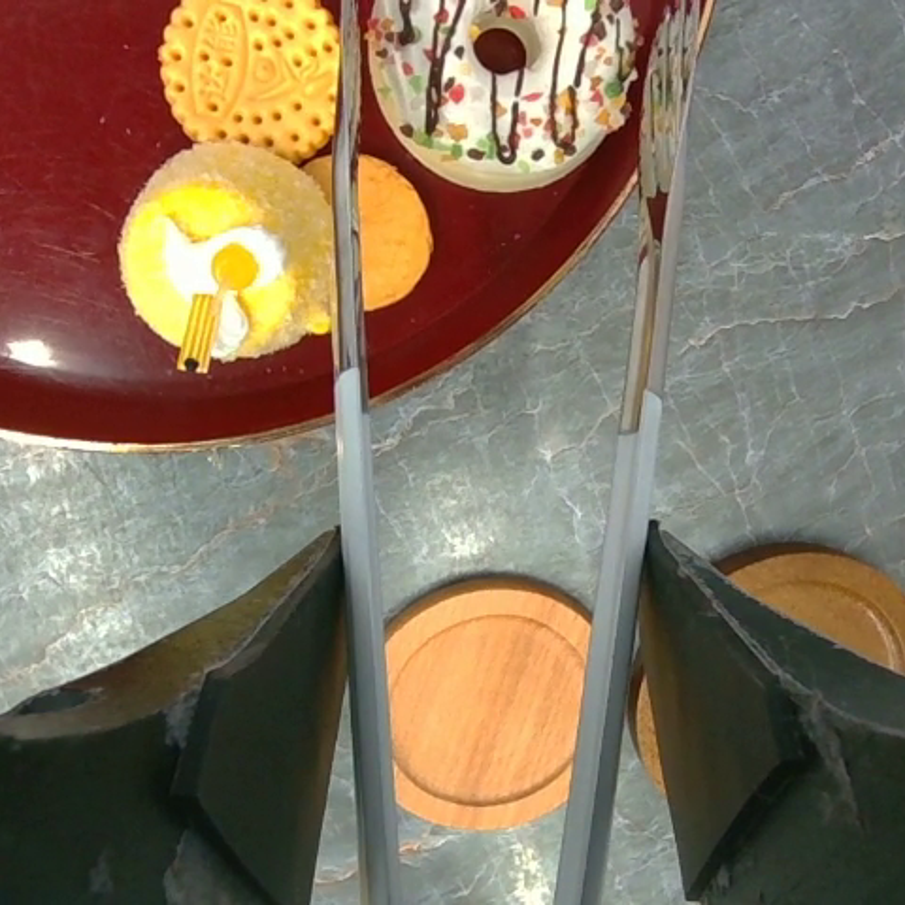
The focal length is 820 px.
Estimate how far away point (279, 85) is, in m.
0.208
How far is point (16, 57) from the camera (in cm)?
20.9
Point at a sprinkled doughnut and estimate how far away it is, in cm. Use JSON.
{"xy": [500, 123], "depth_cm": 20.3}
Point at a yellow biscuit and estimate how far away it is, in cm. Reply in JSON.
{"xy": [251, 51], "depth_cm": 20.5}
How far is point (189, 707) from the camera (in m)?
0.073
